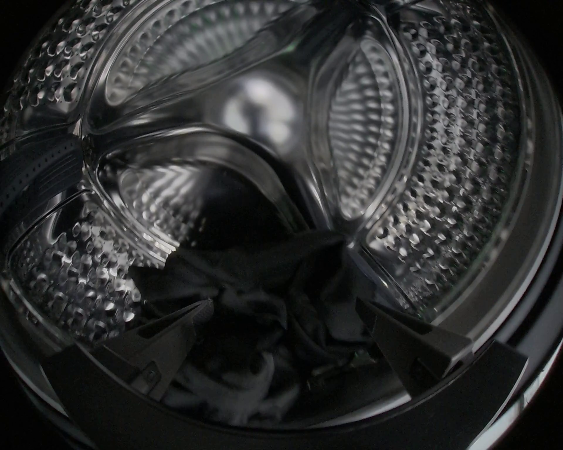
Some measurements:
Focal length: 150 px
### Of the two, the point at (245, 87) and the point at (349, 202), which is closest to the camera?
The nearer one is the point at (245, 87).

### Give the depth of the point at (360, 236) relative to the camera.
Somewhere near 10.2 inches.

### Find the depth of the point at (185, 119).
Maybe 4.6 inches.

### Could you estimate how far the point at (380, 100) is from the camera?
Its depth is about 6.4 inches.

